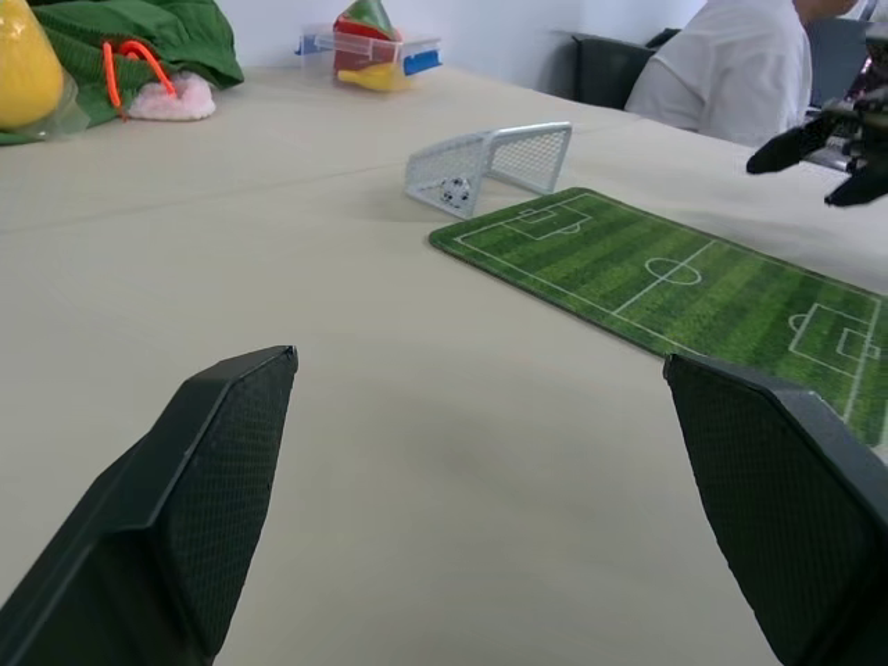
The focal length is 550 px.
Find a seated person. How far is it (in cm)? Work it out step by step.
Location: (730, 70)
Opposite edges: (683, 29), (811, 87)
Size in pixels = √((811 − 683)² + (87 − 29)²) = 141 px
True size ≈ 28.4 cm
Distance = focal length × true size / size in pixels = 550 × 28.4 / 141 = 110.8 cm
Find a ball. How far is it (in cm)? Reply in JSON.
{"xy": [450, 196], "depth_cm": 35.7}
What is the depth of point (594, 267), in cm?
31.8
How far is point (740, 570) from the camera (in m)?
0.077
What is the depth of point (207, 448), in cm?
6.5
